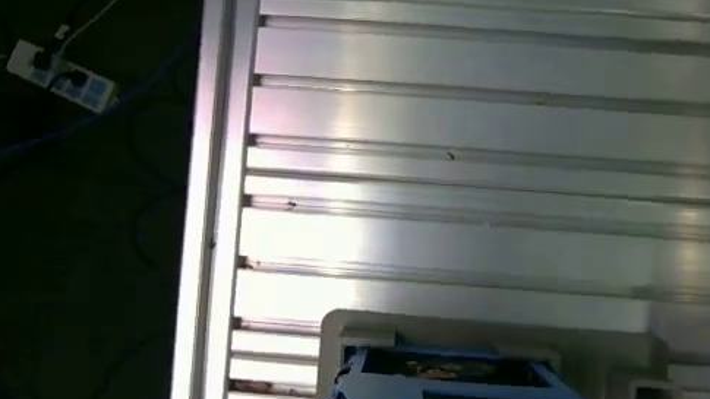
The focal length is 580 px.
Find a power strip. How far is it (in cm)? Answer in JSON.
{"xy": [95, 95], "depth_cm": 121.1}
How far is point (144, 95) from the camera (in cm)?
122.0
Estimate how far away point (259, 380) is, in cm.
37.5
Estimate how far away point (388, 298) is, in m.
0.373
